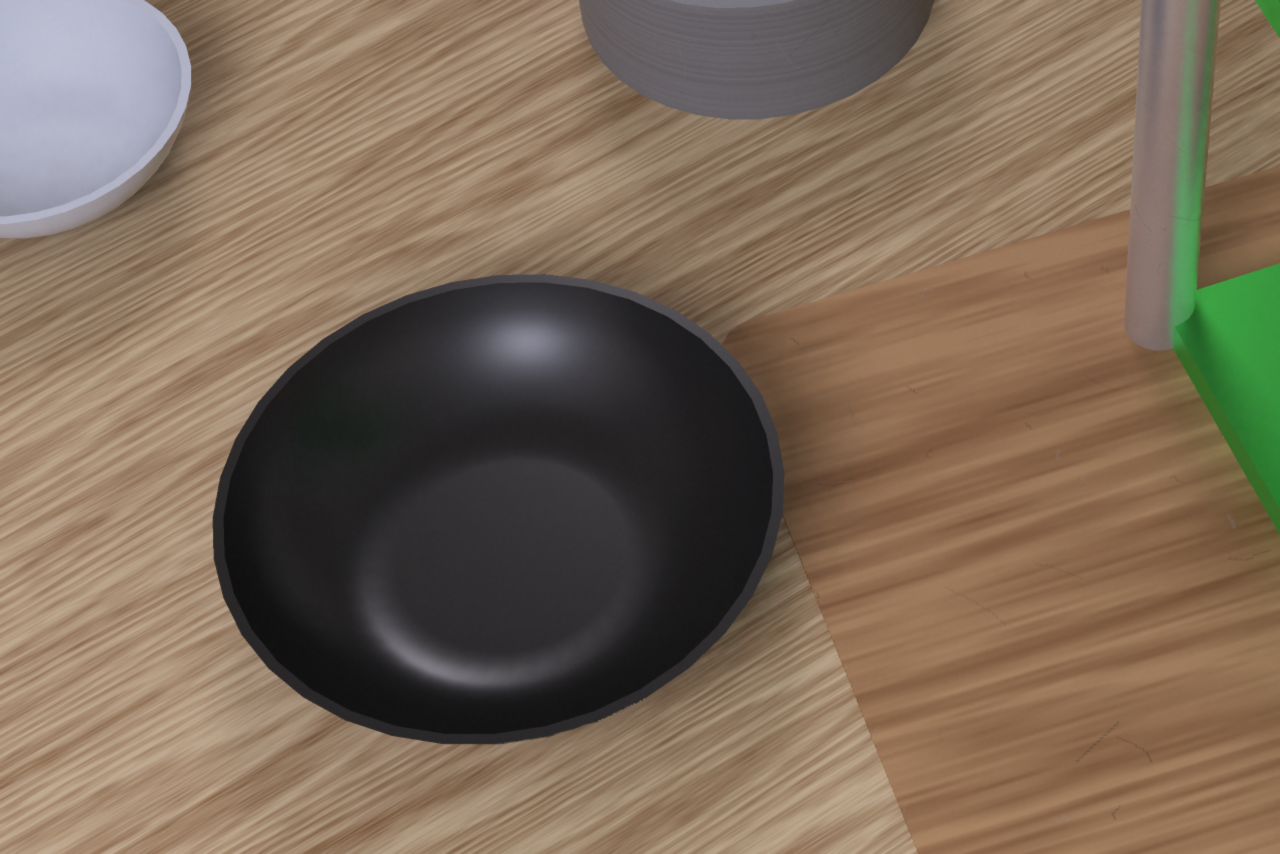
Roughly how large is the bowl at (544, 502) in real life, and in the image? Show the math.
True span ≈ 15.3 cm
Endpoints: (213, 553), (782, 466)
Span in pixels = √((782 - 213)² + (553 - 466)²) = 576 px
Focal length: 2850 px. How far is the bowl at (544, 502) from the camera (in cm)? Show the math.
Depth = focal length × true span / span in pixels = 2850 × 15.3 / 576 = 75.7 cm
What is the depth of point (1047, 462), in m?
0.790
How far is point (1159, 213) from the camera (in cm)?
76.3
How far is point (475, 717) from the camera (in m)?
0.745
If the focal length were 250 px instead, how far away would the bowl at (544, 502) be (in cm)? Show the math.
Depth = focal length × true span / span in pixels = 250 × 15.3 / 576 = 6.6 cm
